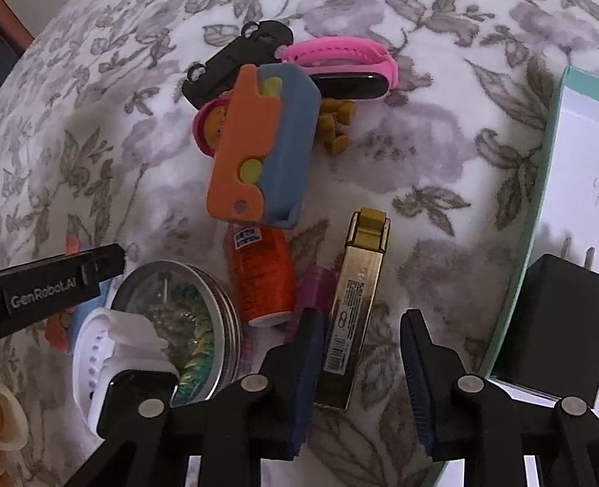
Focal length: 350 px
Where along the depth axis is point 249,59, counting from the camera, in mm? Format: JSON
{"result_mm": 180}

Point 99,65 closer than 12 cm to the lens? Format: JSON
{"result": false}

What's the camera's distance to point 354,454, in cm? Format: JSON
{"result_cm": 12.8}

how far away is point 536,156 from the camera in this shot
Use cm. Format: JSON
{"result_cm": 13.8}

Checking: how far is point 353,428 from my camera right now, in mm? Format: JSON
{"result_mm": 132}

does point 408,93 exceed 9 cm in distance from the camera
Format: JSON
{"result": true}

